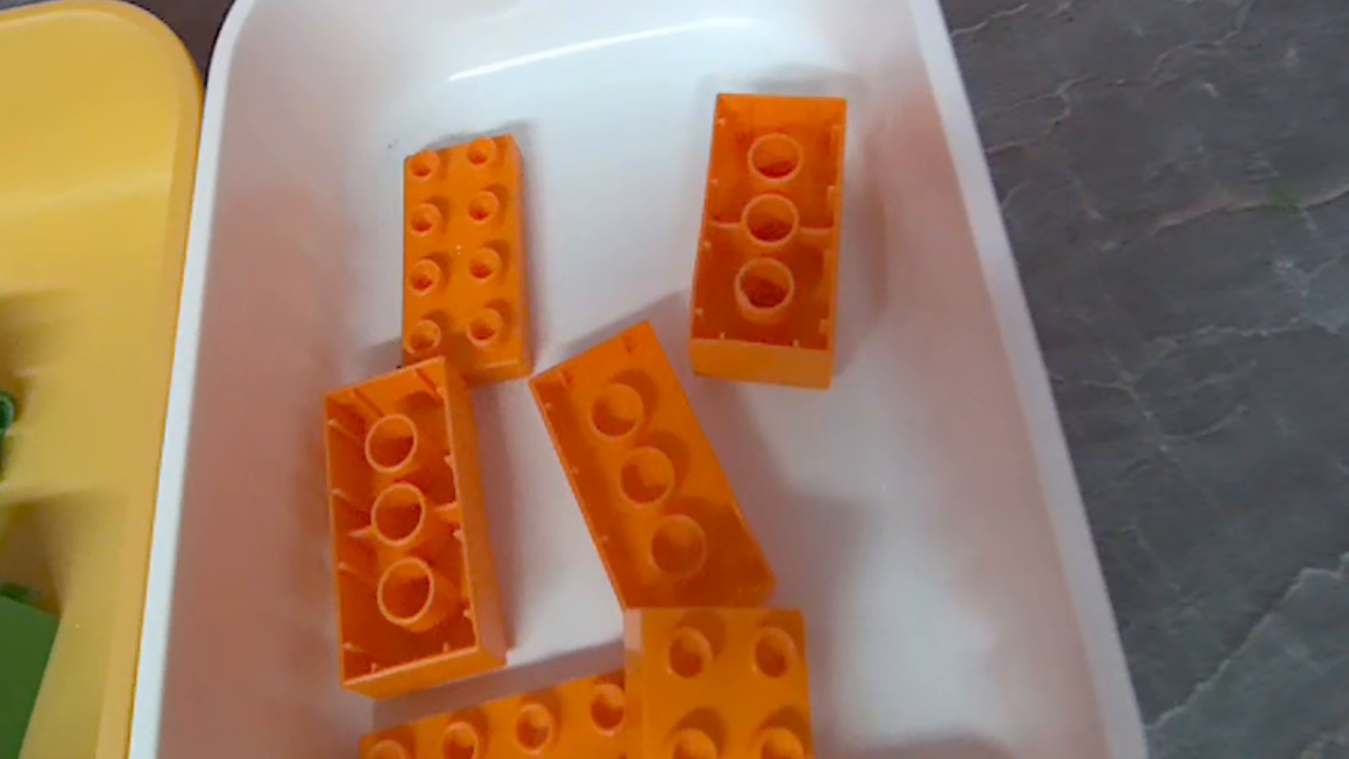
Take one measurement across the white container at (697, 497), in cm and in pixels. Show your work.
True size: about 16.4 cm
Edge pixels: (161, 497), (1078, 497)
Apparent size = 1078 - 161 = 917 px
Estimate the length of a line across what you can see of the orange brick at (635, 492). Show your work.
True size: about 3.2 cm
Edge pixels: (583, 517), (714, 455)
Apparent size = sqrt((714 - 583)^2 + (517 - 455)^2) = 145 px
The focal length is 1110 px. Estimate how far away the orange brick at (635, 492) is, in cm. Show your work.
Depth = focal length * true size / apparent size = 1110 * 3.2 / 145 = 24.5 cm
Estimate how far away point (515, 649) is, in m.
0.25
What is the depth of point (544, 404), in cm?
25.8
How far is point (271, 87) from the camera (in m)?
0.28
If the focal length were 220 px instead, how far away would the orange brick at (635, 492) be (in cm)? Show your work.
Depth = focal length * true size / apparent size = 220 * 3.2 / 145 = 4.9 cm
